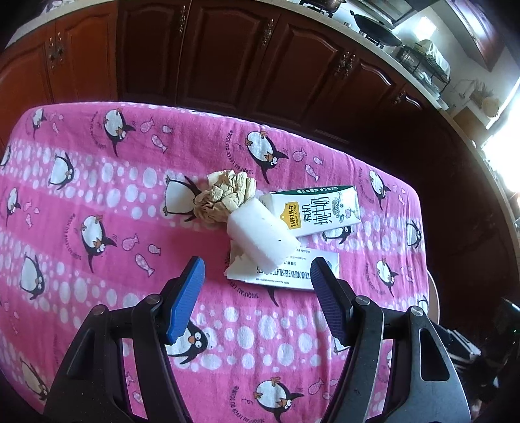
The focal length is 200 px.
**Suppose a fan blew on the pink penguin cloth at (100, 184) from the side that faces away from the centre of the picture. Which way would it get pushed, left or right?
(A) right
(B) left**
A

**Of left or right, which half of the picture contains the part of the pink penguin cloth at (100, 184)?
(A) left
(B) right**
A

